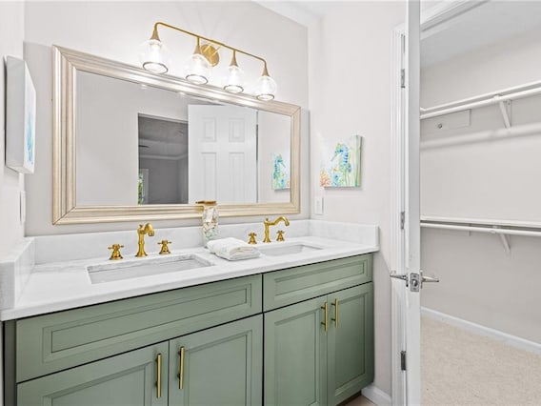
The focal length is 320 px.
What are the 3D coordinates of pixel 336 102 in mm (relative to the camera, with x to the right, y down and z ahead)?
(448, -678, 2121)

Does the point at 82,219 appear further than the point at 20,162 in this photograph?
Yes

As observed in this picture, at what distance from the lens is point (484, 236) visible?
2693 mm

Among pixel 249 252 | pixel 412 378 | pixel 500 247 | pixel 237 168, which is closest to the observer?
pixel 412 378

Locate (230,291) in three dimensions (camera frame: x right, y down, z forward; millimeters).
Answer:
(-163, 358, 1295)

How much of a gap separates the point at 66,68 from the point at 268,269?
1285 mm

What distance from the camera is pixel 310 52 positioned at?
2.35 m

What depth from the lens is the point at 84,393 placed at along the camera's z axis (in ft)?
3.28

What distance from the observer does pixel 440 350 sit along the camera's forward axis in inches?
97.1

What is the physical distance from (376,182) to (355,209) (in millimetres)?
229

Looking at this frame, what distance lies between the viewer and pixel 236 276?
51.4 inches

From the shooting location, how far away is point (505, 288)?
8.36 ft

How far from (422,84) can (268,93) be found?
1.98m

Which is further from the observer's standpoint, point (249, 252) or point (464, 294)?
point (464, 294)

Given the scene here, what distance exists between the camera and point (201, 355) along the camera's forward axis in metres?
1.21

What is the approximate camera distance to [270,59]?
2183mm

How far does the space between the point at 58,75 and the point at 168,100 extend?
50cm

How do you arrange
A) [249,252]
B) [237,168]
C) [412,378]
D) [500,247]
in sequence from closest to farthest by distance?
[412,378] → [249,252] → [237,168] → [500,247]

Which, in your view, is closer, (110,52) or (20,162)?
(20,162)

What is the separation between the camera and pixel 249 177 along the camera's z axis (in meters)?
2.09

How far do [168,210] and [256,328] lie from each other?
814mm

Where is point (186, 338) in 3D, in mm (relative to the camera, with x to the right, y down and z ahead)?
(-308, 498, 1176)

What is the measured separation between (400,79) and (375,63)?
0.23 metres
